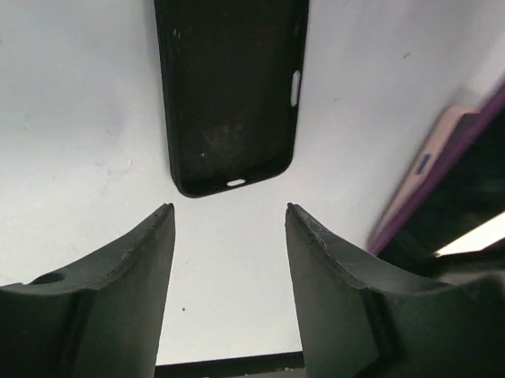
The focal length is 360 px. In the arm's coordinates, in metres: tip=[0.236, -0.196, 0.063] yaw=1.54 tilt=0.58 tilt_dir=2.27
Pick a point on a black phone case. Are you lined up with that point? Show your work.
Black phone case: pixel (232, 23)
Going straight down, the gripper lands at: (186, 161)
Gap right in the image ≈ 0.028 m
Gap up in the image ≈ 0.066 m
Image right, in the arm's axes = (cos(yaw), sin(yaw)) = (cos(1.54), sin(1.54)) = (0.031, 1.000)
Image up, in the arm's axes = (-sin(yaw), cos(yaw)) = (-1.000, 0.031)
Move = gap right × image right + gap up × image up = 0.028 × (0.031, 1.000) + 0.066 × (-1.000, 0.031) = (-0.065, 0.030) m
New position = tip + move = (0.236, -0.196) + (-0.065, 0.030) = (0.171, -0.166) m
Length of the move = √((-0.065)² + 0.030²) = 0.072 m
Lined up (within 0.02 m)? 0.072 ≥ 0.02, so no
